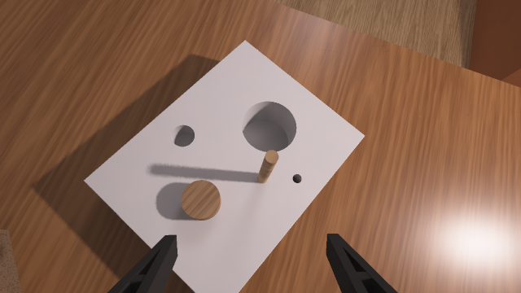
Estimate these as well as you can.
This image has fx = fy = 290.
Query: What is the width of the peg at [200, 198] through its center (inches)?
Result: 1
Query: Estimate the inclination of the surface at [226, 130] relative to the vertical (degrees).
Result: 90
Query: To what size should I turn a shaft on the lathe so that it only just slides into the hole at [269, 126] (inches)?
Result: 2
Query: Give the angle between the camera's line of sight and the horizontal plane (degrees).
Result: 71
